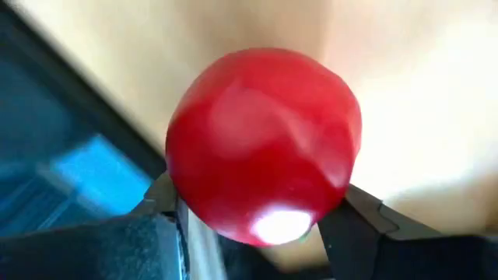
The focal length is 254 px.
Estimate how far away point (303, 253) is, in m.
0.220
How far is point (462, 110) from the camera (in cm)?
11.7
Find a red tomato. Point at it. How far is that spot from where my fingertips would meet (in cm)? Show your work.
Where the fingertips would meet: at (272, 182), depth ~ 10.9 cm
Red tomato: at (264, 140), depth ~ 6.3 cm
Forward = object depth - fingertip depth = 6.3 - 10.9 = -4.6 cm
Right of the fingertips ~ -0.6 cm
Down from the fingertips ~ -1.8 cm
Total distance = sqrt(forward**2 + right**2 + down**2) = sqrt((-4.6)**2 + (-0.6)**2 + (-1.8)**2) = 5.0 cm
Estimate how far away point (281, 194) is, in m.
0.066
